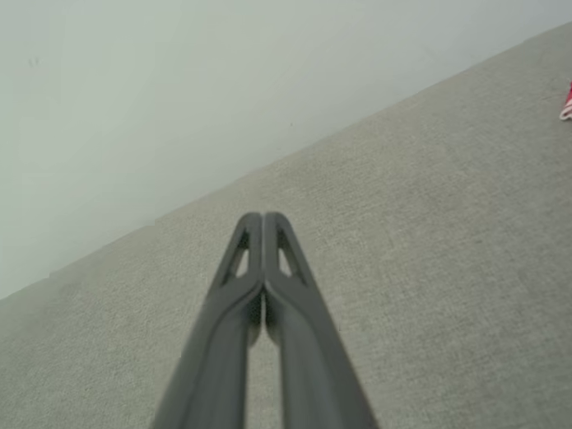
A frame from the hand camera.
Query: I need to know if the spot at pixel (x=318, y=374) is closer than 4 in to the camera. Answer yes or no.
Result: Yes
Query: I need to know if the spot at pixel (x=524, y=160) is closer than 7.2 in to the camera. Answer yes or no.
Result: No
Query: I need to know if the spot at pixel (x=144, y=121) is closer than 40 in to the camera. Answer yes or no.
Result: Yes
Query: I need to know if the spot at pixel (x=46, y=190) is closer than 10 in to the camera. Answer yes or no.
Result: No
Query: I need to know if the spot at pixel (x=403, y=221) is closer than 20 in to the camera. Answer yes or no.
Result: Yes
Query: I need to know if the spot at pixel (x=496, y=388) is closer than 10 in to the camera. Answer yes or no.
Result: Yes
